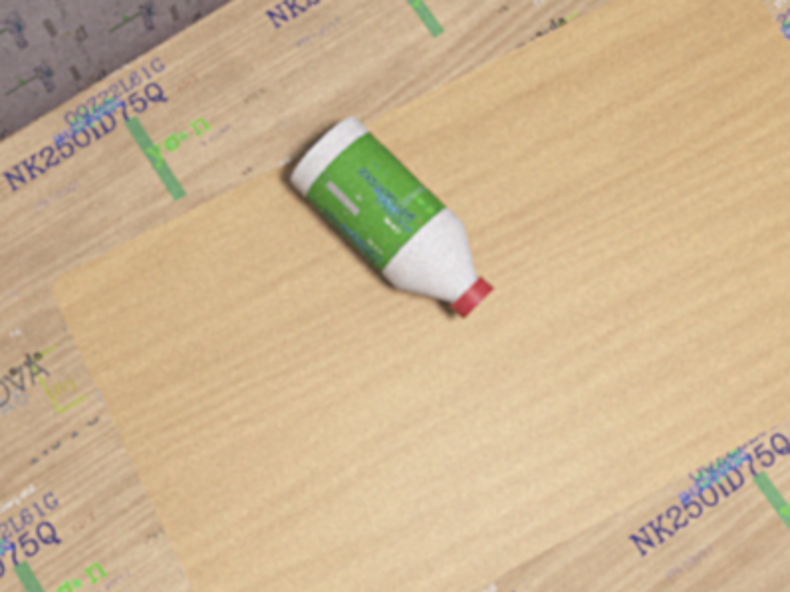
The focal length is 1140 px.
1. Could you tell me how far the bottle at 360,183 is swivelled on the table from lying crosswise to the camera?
45°
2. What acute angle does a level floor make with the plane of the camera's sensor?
10°
